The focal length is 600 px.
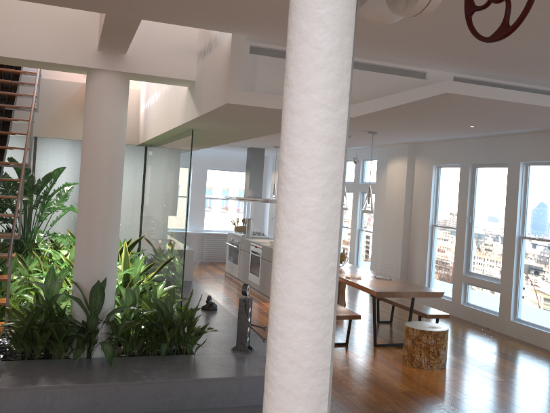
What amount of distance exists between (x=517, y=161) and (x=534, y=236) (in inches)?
40.7

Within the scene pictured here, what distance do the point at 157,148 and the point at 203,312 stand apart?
7.82 ft

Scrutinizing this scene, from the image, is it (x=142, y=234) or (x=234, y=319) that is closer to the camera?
(x=234, y=319)

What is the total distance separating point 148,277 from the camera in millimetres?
5824

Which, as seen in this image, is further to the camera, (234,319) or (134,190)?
(134,190)

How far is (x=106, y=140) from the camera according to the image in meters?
4.65

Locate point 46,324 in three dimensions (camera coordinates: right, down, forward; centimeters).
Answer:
(-173, 89, 463)

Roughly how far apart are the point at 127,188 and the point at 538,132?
19.0 ft

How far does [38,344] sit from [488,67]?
381cm

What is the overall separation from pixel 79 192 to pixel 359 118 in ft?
9.31

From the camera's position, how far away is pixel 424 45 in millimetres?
3708

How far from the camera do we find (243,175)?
1427 cm

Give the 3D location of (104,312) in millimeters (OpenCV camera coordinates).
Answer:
(-1318, 824, 4728)

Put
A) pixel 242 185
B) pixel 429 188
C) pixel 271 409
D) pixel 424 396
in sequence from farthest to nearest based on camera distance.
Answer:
pixel 242 185, pixel 429 188, pixel 424 396, pixel 271 409

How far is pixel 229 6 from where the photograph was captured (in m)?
3.20

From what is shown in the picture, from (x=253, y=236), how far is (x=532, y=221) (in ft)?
17.0

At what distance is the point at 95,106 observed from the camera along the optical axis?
4.63 meters

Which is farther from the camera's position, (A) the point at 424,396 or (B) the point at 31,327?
(A) the point at 424,396

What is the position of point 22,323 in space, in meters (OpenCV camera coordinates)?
(-1.86, 0.86, 4.51)

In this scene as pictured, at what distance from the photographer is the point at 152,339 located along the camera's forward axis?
4.84 metres

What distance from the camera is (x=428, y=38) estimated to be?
3545 millimetres

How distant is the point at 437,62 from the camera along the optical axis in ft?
13.7

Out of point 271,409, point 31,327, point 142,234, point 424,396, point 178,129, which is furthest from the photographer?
point 142,234
